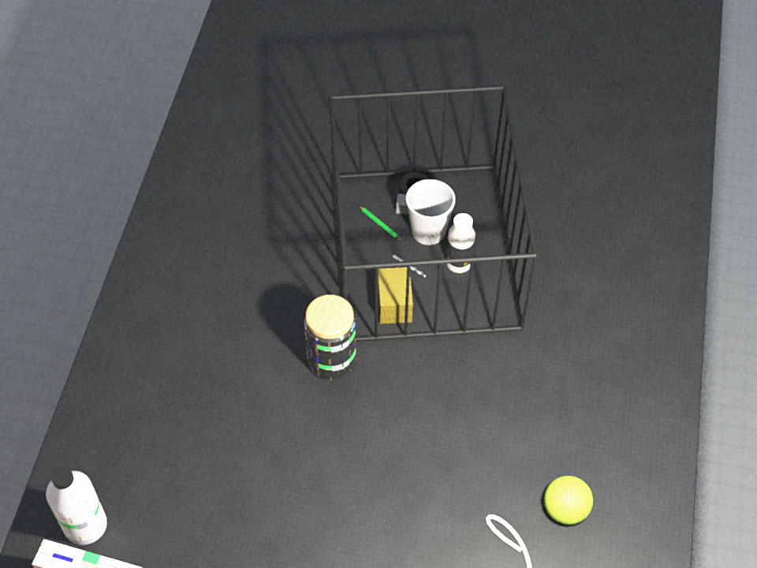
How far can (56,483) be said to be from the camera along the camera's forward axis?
67.74 inches

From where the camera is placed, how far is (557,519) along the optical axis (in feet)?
6.050

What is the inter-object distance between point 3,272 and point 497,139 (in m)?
1.337

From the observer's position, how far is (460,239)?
205.4 centimetres

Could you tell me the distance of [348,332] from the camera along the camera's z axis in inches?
75.41

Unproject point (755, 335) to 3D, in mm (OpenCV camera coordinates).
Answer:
(862, 118, 2836)

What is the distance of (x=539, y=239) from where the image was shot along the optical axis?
2168 millimetres

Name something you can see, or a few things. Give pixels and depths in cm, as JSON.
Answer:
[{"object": "pencil", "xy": [381, 224], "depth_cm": 217.6}, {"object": "jar", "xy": [330, 337], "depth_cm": 190.0}]

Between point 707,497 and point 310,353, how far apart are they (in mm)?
1084

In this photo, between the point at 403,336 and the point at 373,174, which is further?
the point at 373,174

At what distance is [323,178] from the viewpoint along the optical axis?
2.240 metres

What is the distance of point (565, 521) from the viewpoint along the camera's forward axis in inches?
72.48

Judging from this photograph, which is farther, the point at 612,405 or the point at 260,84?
the point at 260,84

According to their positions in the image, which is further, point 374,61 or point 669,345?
point 374,61

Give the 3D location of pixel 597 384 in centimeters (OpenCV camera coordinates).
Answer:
(35.4, 16.3, 200.8)

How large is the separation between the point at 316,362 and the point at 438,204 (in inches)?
14.92

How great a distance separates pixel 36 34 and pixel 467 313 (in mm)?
1813

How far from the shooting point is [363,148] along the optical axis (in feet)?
7.479
